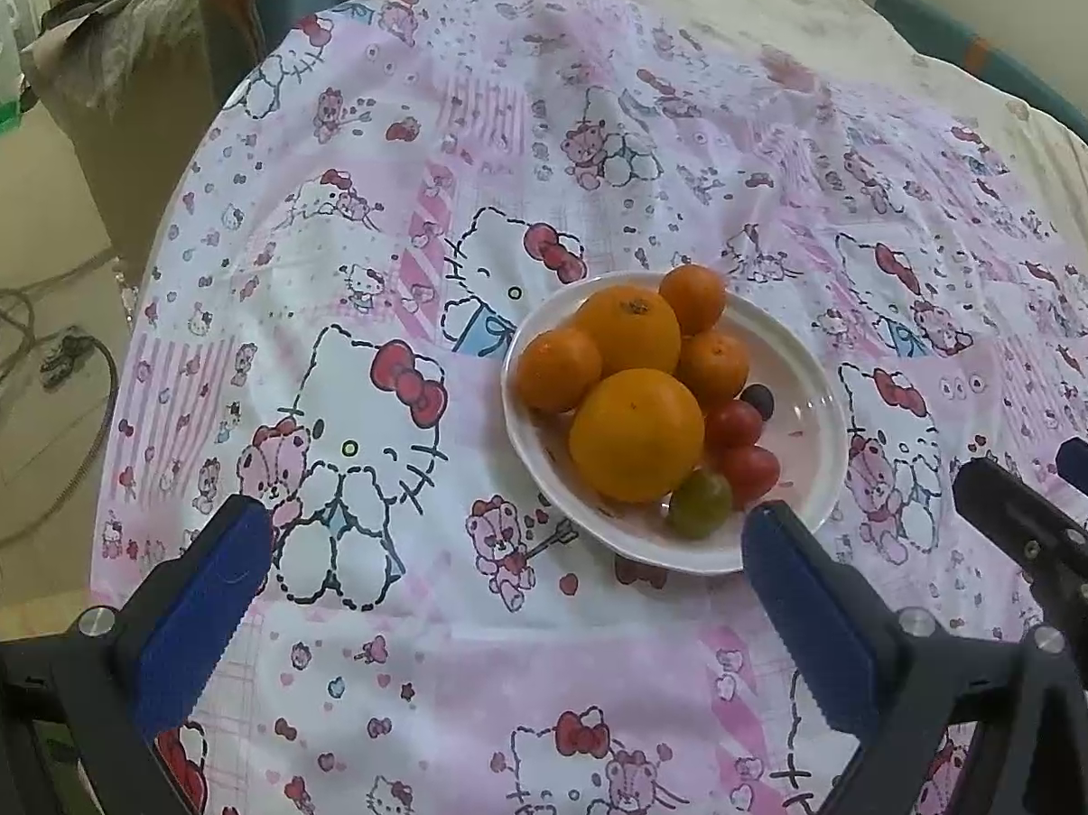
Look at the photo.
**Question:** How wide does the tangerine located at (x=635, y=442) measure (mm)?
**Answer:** 63 millimeters

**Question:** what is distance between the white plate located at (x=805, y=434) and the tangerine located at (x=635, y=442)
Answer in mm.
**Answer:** 129 millimeters

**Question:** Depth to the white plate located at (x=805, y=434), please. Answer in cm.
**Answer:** 28.9 centimeters

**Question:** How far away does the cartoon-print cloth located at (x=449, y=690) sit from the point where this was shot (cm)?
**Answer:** 18.8 centimeters

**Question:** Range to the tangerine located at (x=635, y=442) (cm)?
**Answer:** 23.8 centimeters

